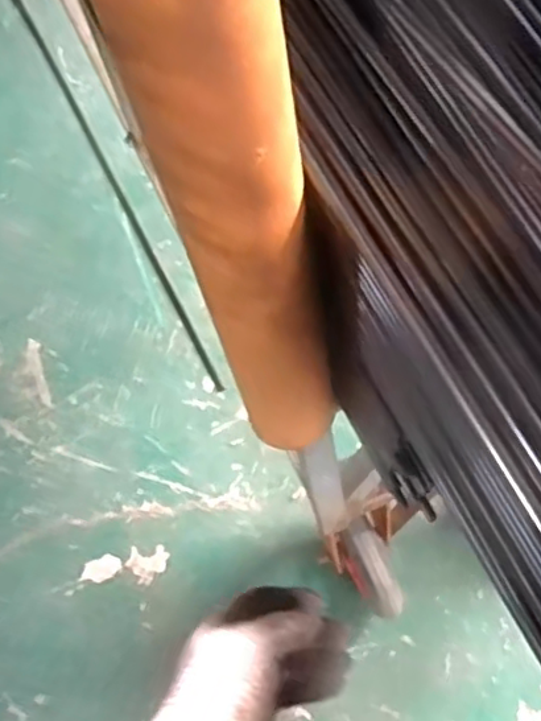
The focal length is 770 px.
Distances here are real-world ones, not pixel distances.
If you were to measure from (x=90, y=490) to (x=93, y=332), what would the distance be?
1.271 feet

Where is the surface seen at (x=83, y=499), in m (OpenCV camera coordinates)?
(-0.386, 0.300, 1.664)

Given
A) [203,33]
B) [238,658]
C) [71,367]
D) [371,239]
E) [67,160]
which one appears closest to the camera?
[203,33]

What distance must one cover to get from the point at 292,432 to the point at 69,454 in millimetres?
1053

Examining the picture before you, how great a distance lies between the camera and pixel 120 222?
2017mm

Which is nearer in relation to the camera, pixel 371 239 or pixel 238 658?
pixel 238 658

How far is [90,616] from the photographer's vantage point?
1.544 metres

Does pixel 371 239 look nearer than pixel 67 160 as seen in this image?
Yes

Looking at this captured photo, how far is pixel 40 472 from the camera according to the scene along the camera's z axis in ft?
5.596

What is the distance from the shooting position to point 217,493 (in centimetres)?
163.2

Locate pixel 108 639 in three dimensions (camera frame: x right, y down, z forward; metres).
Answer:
(-0.319, 0.553, 1.506)

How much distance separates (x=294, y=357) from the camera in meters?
0.675

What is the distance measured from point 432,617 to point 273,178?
3.745 feet

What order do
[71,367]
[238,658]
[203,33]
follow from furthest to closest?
[71,367] → [238,658] → [203,33]

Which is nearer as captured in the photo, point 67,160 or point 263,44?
point 263,44

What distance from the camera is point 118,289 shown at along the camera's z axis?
6.334 ft

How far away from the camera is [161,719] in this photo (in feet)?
1.476

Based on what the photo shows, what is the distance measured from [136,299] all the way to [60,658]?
0.827m

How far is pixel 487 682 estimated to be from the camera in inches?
50.97

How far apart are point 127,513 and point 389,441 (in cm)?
110.6

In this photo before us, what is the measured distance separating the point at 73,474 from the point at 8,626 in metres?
0.335

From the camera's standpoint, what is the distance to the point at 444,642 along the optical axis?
1.375 metres

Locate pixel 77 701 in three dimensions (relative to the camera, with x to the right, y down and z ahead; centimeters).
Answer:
(-36.2, 63.8, 141.0)
